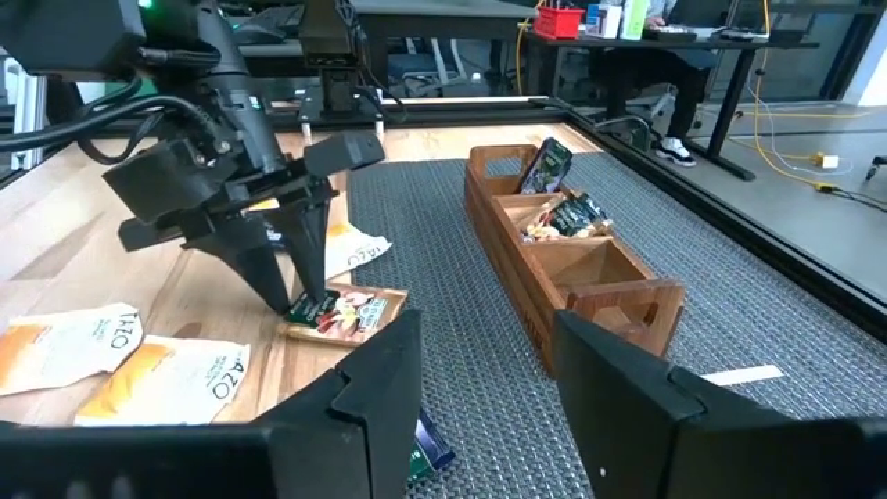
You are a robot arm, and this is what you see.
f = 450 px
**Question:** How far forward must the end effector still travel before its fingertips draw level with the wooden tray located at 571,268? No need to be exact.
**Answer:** 214 millimeters.

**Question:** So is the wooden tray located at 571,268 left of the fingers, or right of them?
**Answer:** Right.

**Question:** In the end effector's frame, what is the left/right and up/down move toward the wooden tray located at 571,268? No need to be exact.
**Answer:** Right by 80 millimeters, then down by 74 millimeters.

